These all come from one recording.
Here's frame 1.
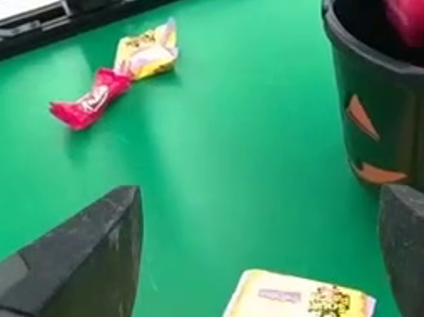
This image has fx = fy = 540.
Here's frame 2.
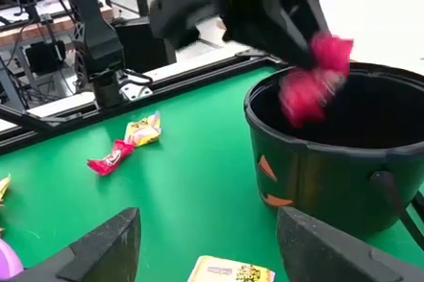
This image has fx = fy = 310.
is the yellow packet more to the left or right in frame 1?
left

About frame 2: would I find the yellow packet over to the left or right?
left

